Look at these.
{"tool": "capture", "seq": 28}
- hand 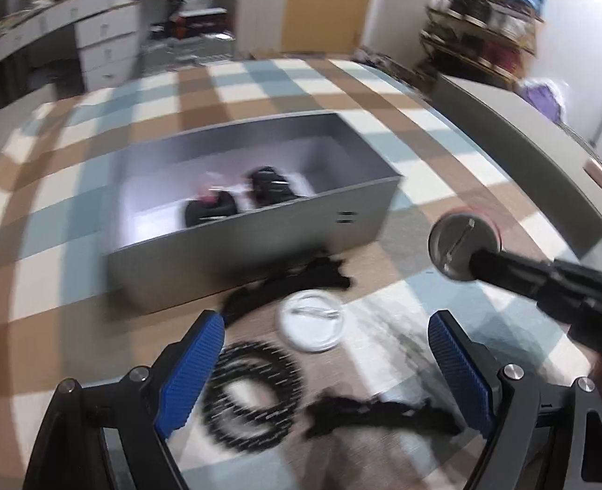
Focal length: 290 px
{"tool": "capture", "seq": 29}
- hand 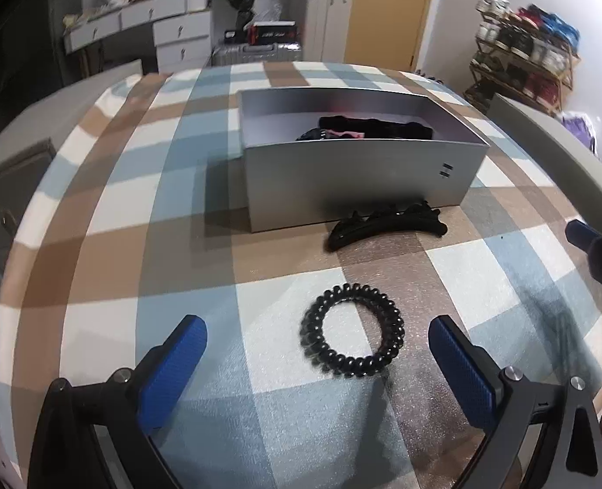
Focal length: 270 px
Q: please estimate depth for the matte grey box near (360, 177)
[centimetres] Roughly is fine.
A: 16
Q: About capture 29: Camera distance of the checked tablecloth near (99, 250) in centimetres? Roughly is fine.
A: 16
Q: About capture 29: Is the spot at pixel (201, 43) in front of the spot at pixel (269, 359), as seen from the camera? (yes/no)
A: no
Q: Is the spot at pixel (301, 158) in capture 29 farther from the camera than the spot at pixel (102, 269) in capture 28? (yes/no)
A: no
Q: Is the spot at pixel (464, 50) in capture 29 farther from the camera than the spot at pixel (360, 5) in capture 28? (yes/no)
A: no
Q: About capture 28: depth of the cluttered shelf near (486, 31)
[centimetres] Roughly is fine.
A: 90
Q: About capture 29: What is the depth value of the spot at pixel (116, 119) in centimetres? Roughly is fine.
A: 30
